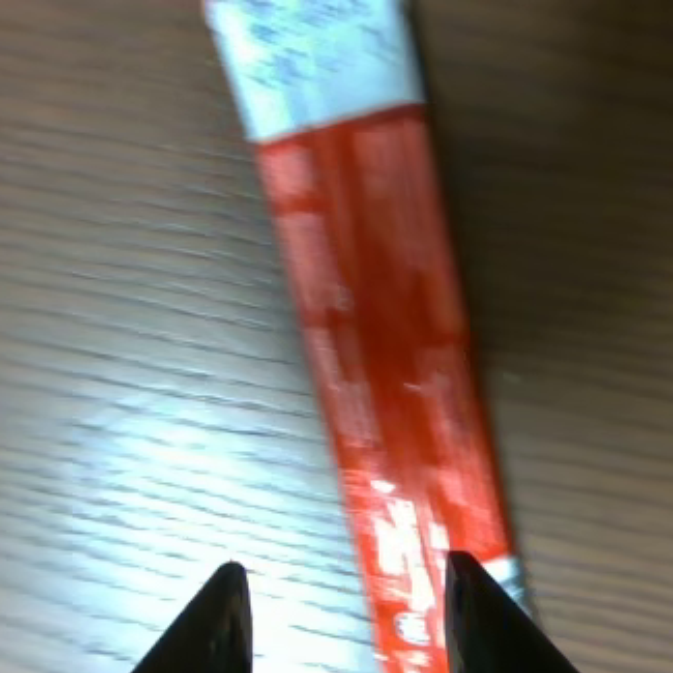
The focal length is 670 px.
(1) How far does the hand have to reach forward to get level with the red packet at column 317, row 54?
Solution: 4.7 centimeters
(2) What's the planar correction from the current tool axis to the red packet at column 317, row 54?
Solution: left: 0.2 centimeters, up: 7.2 centimeters
